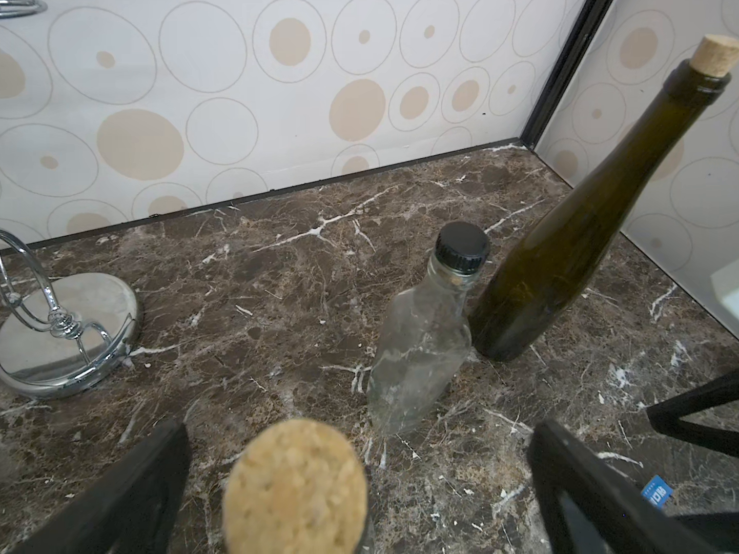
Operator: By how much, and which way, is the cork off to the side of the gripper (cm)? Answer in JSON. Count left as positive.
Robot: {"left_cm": 1.0}
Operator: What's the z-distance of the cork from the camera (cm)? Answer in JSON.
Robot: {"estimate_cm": 5.5}
